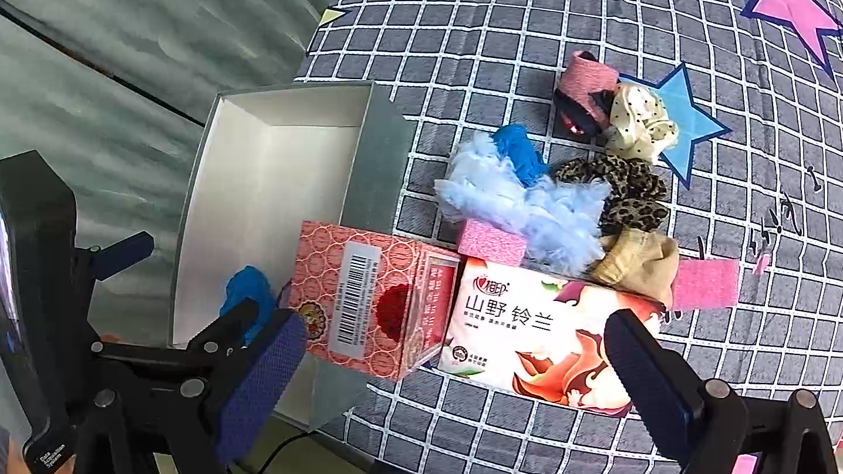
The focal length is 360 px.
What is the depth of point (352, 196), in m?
0.26
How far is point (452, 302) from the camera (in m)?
0.26
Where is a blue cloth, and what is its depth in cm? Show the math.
Pixel: (514, 146)
Edge pixels: (504, 126), (535, 182)
Apparent size = sqrt((535 - 504)^2 + (182 - 126)^2) = 64 px
Physical size: about 5.2 cm
Distance from the camera = focal length * physical size / apparent size = 360 * 5.2 / 64 = 29.2 cm
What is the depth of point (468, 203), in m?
0.26
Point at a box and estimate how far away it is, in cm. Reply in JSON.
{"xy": [370, 297], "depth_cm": 18.0}
